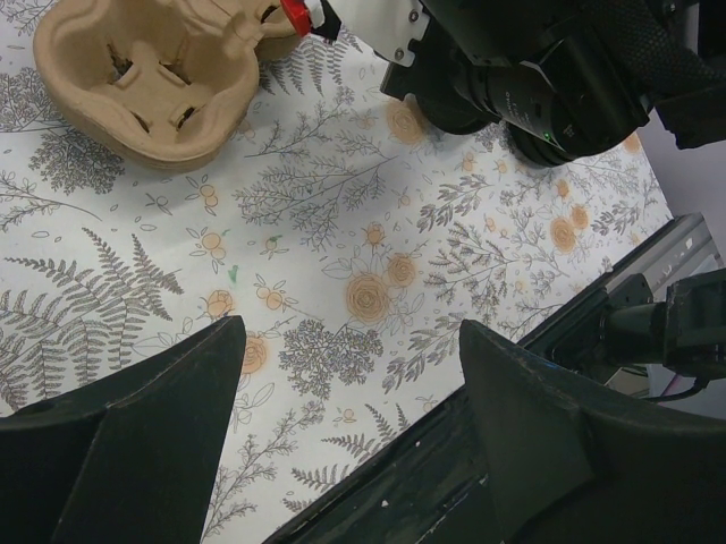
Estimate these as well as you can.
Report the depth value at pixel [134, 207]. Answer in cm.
Approximately 29.2 cm.
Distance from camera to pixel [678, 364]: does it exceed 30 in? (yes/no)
no
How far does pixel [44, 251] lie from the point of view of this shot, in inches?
Somewhere near 10.4 in.
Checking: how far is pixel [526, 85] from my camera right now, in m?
Its depth is about 0.191 m.
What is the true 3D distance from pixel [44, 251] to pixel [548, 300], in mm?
Around 436 mm.
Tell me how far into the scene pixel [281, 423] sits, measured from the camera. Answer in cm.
Maybe 31.2 cm.
